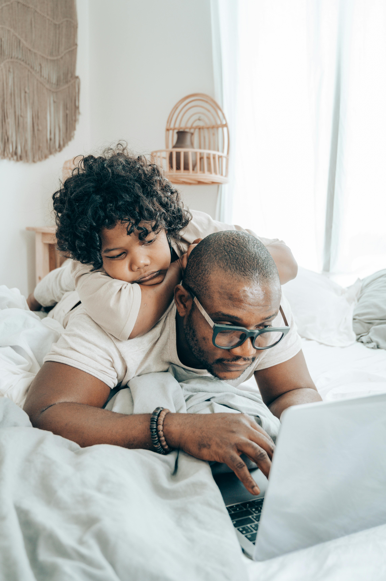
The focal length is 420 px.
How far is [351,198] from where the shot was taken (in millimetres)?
2664

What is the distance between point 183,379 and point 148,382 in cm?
17

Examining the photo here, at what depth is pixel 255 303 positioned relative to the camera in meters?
0.93

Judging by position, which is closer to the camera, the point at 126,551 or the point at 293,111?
the point at 126,551

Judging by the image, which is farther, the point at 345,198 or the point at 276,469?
the point at 345,198

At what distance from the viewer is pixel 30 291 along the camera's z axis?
3.79 meters

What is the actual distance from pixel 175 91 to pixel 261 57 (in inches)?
34.0

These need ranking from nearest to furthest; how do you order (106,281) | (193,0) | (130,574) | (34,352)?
(130,574), (106,281), (34,352), (193,0)

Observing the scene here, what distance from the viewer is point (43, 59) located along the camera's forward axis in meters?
3.59

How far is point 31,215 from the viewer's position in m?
3.68

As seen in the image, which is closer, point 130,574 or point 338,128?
point 130,574

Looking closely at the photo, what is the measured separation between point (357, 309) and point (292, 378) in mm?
1270

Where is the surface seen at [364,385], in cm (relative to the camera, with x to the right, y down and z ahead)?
(58, 32, 143)

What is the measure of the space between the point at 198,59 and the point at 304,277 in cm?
226

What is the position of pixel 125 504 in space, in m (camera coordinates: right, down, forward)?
(-0.09, 0.28, 0.55)

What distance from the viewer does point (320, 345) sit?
2014 mm

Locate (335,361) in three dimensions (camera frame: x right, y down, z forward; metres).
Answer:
(0.59, 0.29, 1.75)

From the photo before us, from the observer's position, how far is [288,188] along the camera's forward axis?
3.01m

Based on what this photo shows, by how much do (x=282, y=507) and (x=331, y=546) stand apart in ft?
0.48

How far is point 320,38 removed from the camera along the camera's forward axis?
268 cm

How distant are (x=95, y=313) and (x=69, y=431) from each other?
0.88ft

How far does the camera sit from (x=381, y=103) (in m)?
2.48

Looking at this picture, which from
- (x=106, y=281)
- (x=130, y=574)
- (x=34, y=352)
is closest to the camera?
(x=130, y=574)
